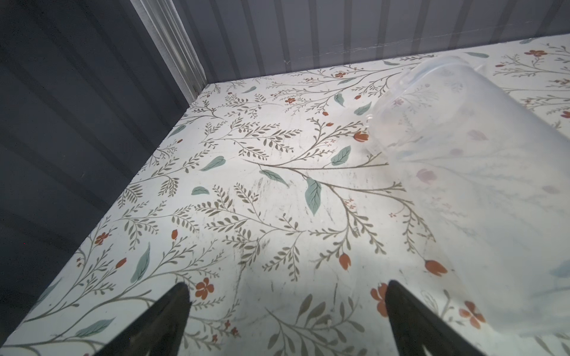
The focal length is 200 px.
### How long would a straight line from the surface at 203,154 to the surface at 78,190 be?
Close to 180 millimetres.

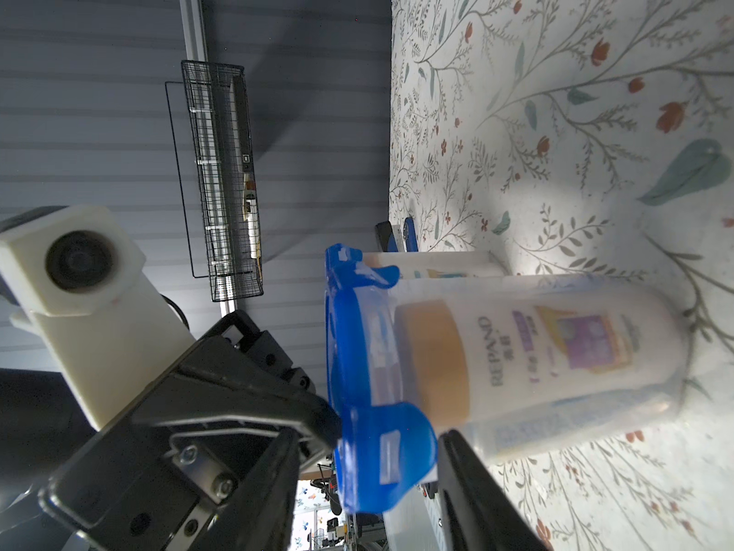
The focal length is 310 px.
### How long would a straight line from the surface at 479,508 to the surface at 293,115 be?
Close to 707 millimetres.

